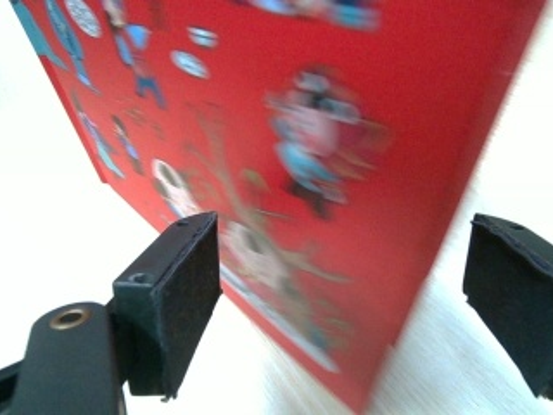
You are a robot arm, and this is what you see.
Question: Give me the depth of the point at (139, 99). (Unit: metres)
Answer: 0.113 m

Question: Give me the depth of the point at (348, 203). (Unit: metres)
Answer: 0.081 m

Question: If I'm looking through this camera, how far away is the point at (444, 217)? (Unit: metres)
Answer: 0.065 m

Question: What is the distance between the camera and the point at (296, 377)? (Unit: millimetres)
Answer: 138 mm

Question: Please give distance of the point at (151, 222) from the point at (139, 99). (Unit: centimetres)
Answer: 8.5 cm

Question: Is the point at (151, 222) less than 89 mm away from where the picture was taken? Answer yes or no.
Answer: no

